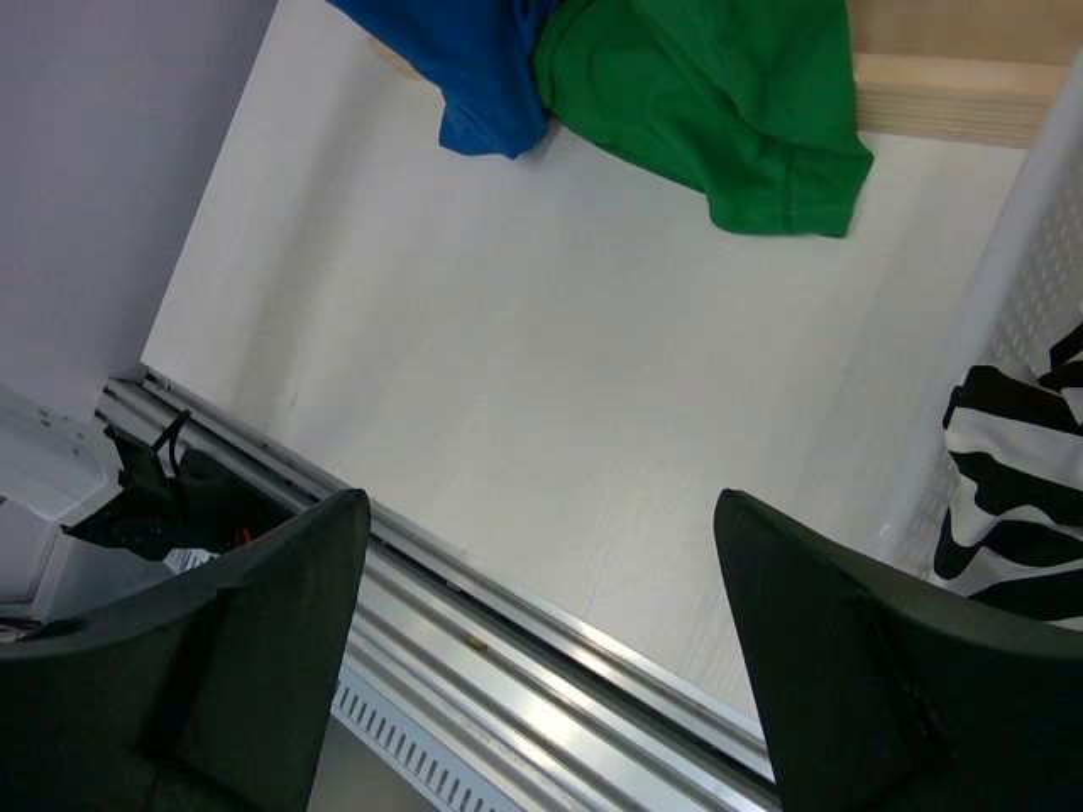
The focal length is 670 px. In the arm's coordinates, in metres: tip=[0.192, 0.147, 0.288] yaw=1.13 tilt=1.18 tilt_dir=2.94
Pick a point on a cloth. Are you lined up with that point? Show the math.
Cloth: at (723, 97)
Going straight down, the gripper lands at: (784, 546)
Offset right in the image ≈ 0.001 m
Offset up in the image ≈ 0.263 m
Image right, in the arm's axes = (cos(yaw), sin(yaw)) = (cos(1.13), sin(1.13)) = (0.427, 0.904)
Image up, in the arm's axes = (-sin(yaw), cos(yaw)) = (-0.904, 0.427)
Move = offset right * image right + offset up * image up = 0.001 * (0.427, 0.904) + 0.263 * (-0.904, 0.427) = (-0.237, 0.113) m
New position = tip + move = (0.192, 0.147) + (-0.237, 0.113) = (-0.045, 0.260) m
Distance to move = sqrt((-0.237)^2 + 0.113^2) = 0.263 m
Lined up (within 0.02 m)? 0.263 >= 0.02, so no
